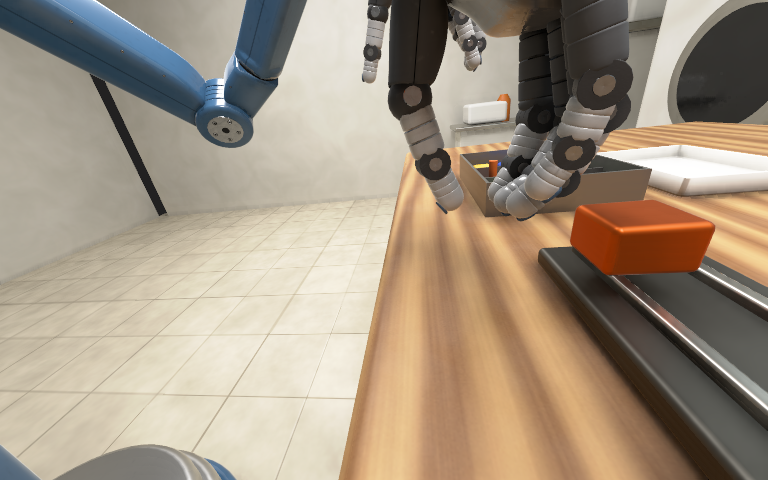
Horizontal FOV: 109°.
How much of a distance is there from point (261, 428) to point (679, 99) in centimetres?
255.5

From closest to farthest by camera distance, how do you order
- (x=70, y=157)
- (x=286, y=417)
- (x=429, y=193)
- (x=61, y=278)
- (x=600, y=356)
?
(x=600, y=356)
(x=429, y=193)
(x=286, y=417)
(x=61, y=278)
(x=70, y=157)

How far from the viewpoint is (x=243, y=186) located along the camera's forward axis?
11.796 feet

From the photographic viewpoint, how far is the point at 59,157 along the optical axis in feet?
9.443

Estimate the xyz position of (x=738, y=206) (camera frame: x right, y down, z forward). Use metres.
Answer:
(0.430, -0.041, 0.335)

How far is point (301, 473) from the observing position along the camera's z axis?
85.1 centimetres

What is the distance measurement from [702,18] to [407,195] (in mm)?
2082

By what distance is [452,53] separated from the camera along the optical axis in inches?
108.23

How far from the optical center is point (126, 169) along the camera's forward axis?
3.529 meters

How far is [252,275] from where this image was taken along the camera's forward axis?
2.036 metres

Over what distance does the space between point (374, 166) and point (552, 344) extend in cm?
327.3

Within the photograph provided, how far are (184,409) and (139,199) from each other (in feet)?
12.315

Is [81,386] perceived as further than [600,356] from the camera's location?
Yes

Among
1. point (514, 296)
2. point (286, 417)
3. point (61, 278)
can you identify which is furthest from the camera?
point (61, 278)

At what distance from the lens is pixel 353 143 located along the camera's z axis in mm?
3220

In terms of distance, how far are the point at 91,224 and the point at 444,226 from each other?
4357 mm

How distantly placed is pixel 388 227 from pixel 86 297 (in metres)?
2.356

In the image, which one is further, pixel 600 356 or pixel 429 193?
pixel 429 193

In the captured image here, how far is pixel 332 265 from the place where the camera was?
79.93 inches

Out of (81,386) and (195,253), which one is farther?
(195,253)

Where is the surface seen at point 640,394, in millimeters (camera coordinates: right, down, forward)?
(139, 84, 149)

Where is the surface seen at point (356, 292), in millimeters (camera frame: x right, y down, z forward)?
(-168, 320, 1685)

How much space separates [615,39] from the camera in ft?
0.364
